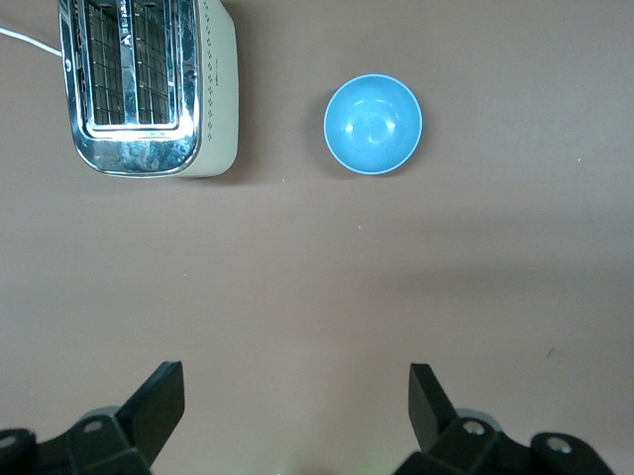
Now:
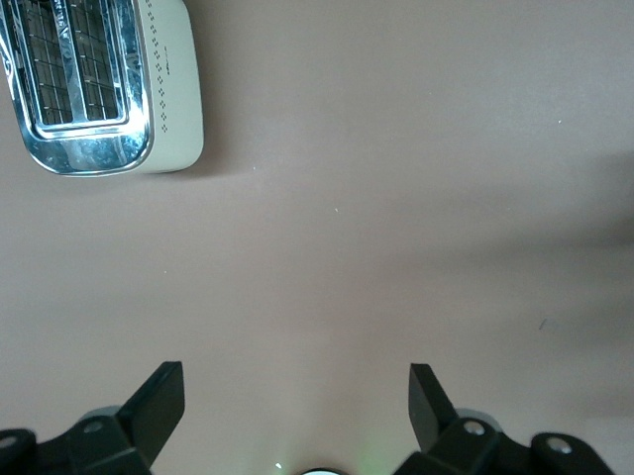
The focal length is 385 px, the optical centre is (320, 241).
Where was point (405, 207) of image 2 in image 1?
[426, 229]
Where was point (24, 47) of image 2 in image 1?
[85, 50]
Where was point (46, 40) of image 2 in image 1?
[103, 44]
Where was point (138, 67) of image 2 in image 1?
[193, 77]
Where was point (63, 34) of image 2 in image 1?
[125, 40]
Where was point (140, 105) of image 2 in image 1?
[191, 113]
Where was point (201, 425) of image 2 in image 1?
[205, 429]
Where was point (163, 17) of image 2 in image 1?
[217, 31]
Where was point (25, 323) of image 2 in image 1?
[38, 314]
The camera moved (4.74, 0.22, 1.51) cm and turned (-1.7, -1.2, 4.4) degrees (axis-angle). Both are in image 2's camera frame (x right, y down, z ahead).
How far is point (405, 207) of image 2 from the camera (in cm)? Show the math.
In image 1: (426, 229)
Lens distortion: small
Without the rotation = (426, 229) rotated by (1.7, 1.2, -4.4) degrees = (433, 209)
Parallax in x = 433 - 405 = 28 px
Pixels from centre = 433 - 320 = 113 px
Depth = (focal length · move right - pixels from centre · move ahead) / parallax = (385 · 4.74 - 113 · 1.51) / 28 = (1824.9 - 170.63) / 28 = 1654.27 / 28 = 59.1 cm
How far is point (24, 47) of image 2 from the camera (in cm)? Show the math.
In image 1: (85, 50)
Lens distortion: small
Without the rotation = (85, 50) rotated by (1.7, 1.2, -4.4) degrees = (78, 57)
Parallax in x = 78 - 24 = 54 px
Pixels from centre = 78 - 320 = -242 px
Depth = (focal length · move right - pixels from centre · move ahead) / parallax = (385 · 4.74 - (-242) · 1.51) / 54 = (1824.9 - (-365.42)) / 54 = 2190.32 / 54 = 40.6 cm
